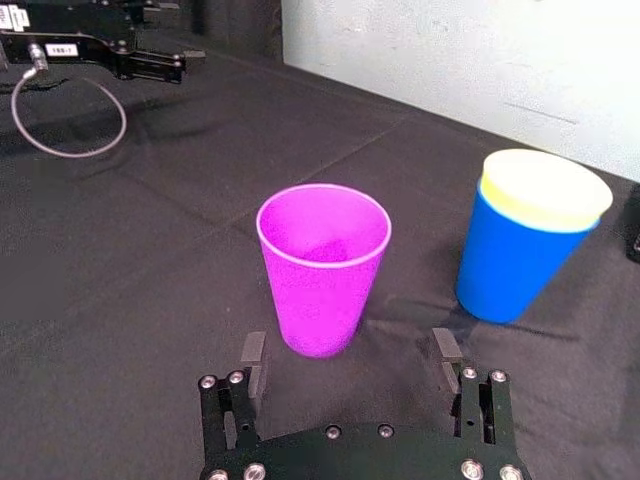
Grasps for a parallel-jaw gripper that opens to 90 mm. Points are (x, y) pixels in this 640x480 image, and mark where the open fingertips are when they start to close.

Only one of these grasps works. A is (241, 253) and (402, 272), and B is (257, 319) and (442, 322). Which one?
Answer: A

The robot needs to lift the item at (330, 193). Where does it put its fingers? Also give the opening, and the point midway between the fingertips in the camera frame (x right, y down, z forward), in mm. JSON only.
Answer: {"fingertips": [[239, 260], [402, 272]], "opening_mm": 85, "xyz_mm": [-2, 10, 205]}

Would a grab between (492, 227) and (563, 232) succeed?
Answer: No

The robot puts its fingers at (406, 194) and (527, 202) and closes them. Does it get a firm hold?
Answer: No

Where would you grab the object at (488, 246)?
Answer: [[452, 196], [605, 254]]

